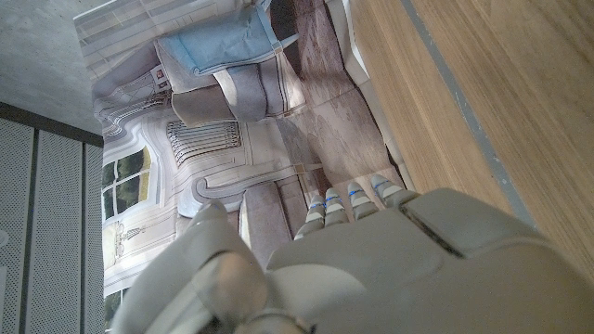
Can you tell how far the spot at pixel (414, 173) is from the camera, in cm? 45.5 cm.
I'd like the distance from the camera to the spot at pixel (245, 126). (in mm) 569 mm.
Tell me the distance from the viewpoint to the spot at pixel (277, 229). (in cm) 43.6 cm.
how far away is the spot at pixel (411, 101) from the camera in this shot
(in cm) 36.7 cm.
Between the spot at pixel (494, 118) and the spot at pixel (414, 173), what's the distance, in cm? 26.2 cm.
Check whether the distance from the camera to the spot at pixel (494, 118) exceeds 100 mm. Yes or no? Yes.
